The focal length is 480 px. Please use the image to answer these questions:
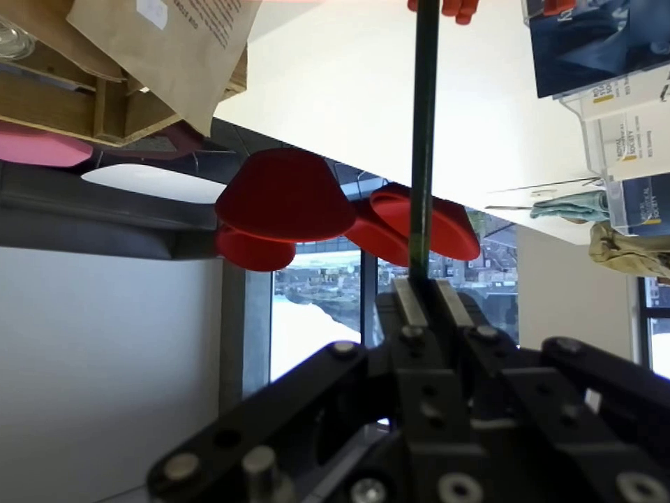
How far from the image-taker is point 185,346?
187.69 inches

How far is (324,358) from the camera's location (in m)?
0.114

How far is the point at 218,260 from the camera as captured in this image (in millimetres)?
5105

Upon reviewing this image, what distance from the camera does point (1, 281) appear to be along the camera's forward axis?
3.589m

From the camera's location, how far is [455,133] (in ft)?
2.835

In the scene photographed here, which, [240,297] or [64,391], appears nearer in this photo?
[64,391]

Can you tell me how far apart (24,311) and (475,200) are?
368.0cm

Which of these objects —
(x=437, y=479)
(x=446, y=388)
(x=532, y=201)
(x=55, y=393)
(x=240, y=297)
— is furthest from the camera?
(x=240, y=297)

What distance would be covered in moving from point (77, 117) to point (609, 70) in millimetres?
465

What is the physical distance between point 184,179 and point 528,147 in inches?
96.63

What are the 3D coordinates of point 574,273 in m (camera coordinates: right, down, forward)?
(1.624, 0.149, 3.271)

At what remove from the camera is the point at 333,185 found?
2417mm

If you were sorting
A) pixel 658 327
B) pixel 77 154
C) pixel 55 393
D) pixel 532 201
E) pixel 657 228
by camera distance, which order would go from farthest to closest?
pixel 55 393, pixel 658 327, pixel 77 154, pixel 532 201, pixel 657 228

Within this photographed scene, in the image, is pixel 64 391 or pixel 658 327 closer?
pixel 658 327

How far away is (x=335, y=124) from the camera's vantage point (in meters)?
0.817

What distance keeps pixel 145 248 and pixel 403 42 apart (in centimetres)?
411.3

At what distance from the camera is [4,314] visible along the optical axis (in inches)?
141.45

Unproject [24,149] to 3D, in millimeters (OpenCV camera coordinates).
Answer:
(-1367, -447, 2081)

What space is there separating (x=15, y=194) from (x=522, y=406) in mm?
3667

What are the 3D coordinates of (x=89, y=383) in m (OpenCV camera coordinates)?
(-2.092, 1.122, 4.047)

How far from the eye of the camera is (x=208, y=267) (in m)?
5.008

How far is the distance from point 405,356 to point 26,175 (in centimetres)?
366.6
